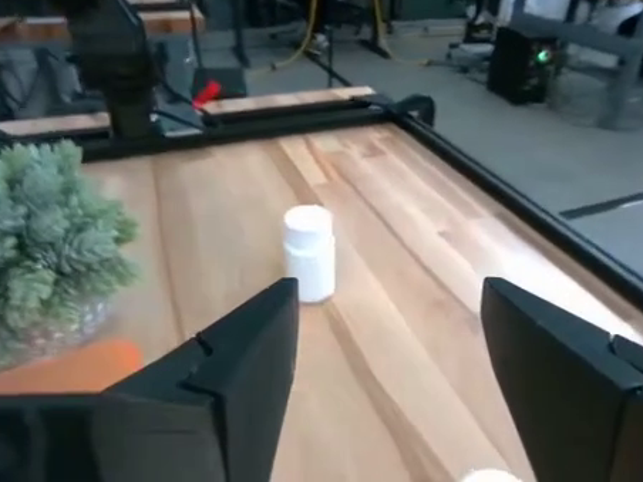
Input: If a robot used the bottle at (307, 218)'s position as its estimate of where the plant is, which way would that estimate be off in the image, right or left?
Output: right
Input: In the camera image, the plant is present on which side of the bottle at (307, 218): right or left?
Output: left
